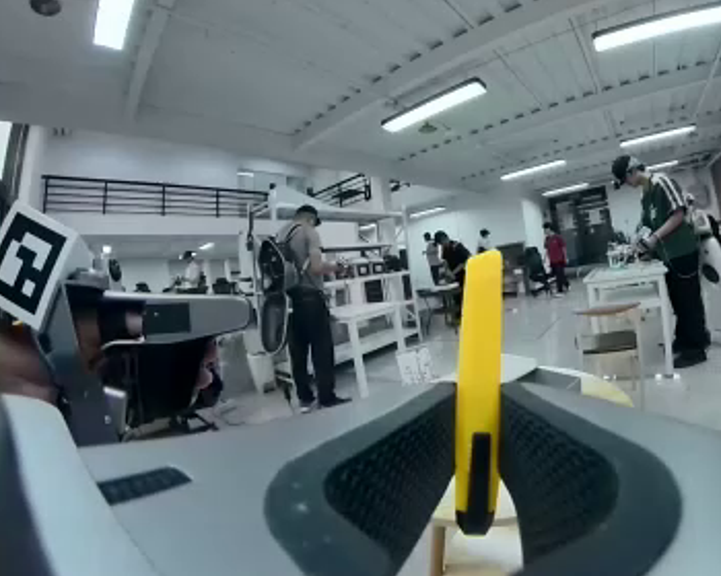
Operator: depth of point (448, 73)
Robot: 256.5 centimeters
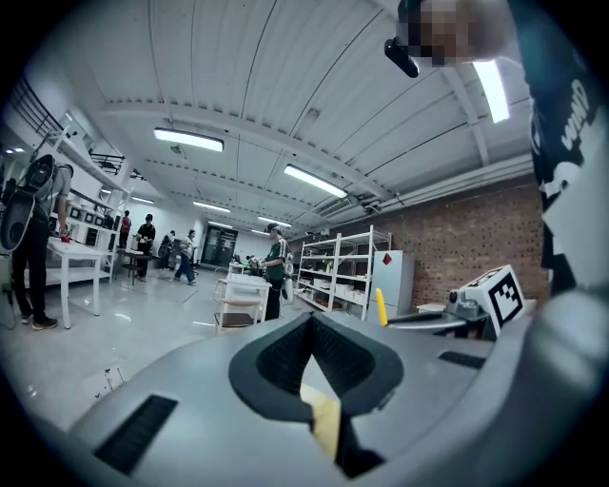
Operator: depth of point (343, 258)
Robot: 317.1 centimeters
